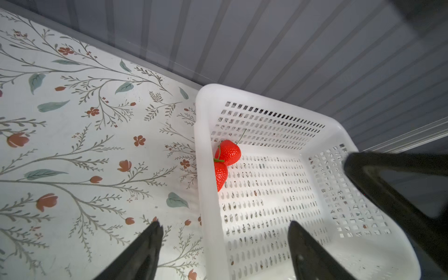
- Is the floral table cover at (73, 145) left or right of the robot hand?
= left
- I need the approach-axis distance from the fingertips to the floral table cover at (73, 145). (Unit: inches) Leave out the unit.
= 4.1
